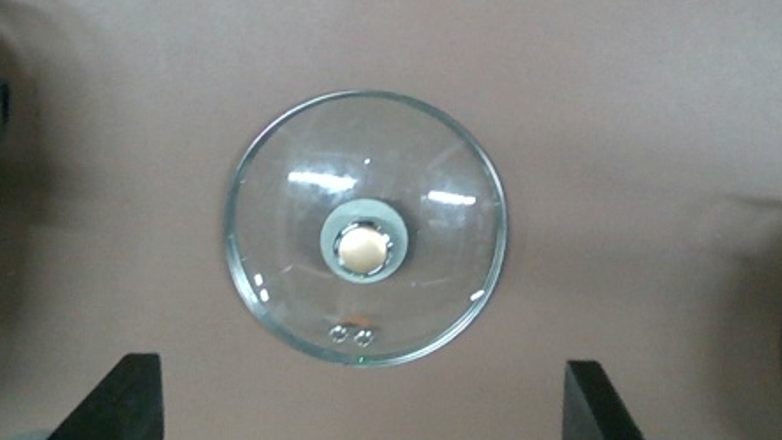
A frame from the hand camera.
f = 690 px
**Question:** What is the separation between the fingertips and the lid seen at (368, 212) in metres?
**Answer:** 0.408

